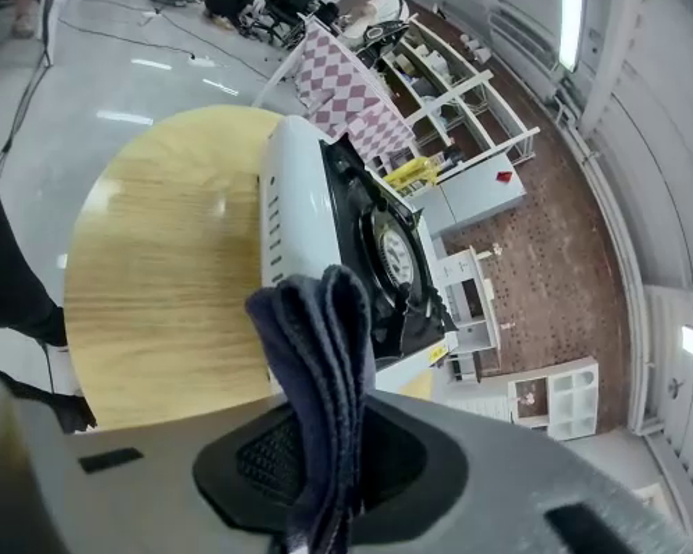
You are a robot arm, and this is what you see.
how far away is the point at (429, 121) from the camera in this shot 277 cm
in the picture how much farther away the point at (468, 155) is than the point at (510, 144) 79 cm
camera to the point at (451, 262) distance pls 240 cm
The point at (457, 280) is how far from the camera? 238 cm
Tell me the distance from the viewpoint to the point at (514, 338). 237 cm
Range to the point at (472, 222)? 246 cm
